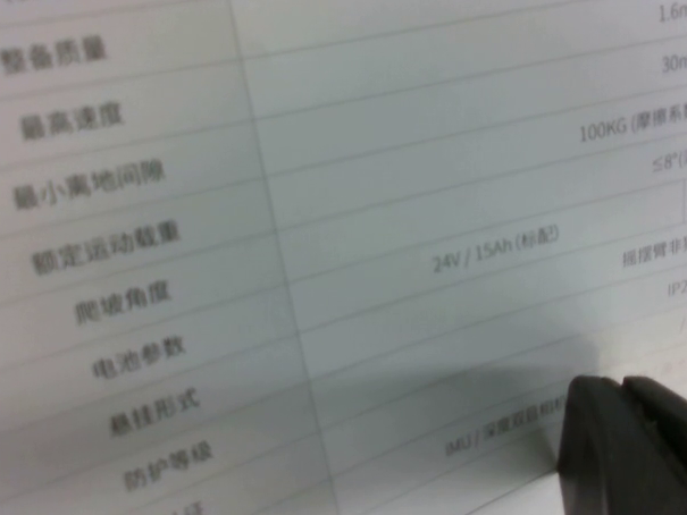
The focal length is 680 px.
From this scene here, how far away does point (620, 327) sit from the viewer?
0.122 metres

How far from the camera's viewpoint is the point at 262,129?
0.339 ft

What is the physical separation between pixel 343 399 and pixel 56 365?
43mm

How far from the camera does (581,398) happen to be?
0.345 feet

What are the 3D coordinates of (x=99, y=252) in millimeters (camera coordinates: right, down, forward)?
(-32, -1, 90)

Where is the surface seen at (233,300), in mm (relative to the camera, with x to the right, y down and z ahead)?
(-16, 6, 100)

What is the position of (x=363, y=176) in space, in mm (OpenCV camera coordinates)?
(3, -12, 100)

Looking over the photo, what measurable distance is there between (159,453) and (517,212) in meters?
0.066

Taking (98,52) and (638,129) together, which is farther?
(638,129)

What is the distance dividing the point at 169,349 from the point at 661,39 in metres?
0.093

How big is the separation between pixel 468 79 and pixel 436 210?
0.79 inches

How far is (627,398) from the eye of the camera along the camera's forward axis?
0.336ft

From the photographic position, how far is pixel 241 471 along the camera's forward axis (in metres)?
0.105

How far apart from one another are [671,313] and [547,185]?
0.038 meters

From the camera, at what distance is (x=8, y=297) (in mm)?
87

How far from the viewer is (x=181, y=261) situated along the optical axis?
0.319 ft

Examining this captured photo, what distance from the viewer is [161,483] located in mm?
103

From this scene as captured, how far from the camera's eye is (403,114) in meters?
0.101

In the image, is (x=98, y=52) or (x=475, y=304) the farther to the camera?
(x=475, y=304)

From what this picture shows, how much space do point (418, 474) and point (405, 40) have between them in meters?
0.068
